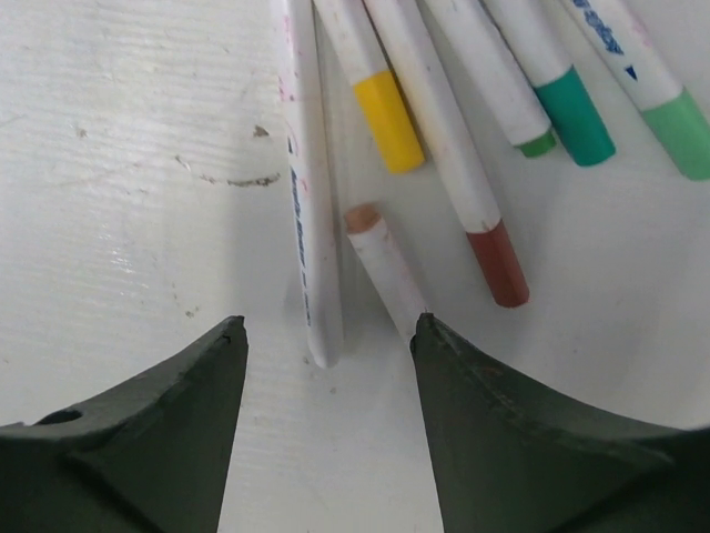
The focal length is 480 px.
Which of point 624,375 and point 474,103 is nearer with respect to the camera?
point 474,103

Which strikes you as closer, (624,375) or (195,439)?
(195,439)

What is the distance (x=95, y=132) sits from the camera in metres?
0.157

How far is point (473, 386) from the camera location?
0.090 m

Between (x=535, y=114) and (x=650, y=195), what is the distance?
5.3 cm

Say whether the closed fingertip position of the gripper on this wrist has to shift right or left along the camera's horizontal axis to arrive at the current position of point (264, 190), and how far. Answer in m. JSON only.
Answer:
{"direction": "left", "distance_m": 0.023}

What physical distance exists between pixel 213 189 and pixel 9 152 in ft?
0.235

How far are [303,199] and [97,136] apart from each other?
7.3 cm

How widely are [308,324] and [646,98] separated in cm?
13.0

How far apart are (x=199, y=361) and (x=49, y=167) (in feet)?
0.355

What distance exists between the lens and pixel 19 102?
0.503 ft

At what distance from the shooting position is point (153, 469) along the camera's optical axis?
0.071m

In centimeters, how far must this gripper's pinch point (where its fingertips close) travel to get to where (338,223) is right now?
3.9

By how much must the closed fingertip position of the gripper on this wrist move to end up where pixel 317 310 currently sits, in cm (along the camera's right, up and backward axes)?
(-0.6, 0.3, -2.4)

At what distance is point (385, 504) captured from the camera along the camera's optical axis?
8.17 inches

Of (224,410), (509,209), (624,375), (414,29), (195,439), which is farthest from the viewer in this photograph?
(624,375)

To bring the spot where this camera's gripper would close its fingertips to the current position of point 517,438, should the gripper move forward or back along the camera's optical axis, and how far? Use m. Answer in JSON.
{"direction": "back", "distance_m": 0.081}

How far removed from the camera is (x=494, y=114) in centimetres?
15.0

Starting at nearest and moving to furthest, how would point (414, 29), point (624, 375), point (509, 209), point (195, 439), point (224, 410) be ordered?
point (195, 439) → point (224, 410) → point (414, 29) → point (509, 209) → point (624, 375)

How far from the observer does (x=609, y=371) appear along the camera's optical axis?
0.607ft

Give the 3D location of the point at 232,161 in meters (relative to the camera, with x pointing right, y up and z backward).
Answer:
(-0.041, 0.035, -0.160)

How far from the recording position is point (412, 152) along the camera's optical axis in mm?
151

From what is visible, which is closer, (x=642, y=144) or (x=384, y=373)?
(x=642, y=144)

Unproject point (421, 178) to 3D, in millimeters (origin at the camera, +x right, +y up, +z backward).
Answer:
(22, 29, -161)

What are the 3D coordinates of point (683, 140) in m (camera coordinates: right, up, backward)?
(0.100, 0.038, -0.150)

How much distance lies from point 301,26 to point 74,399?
0.552ft

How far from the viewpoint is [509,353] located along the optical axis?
183 mm
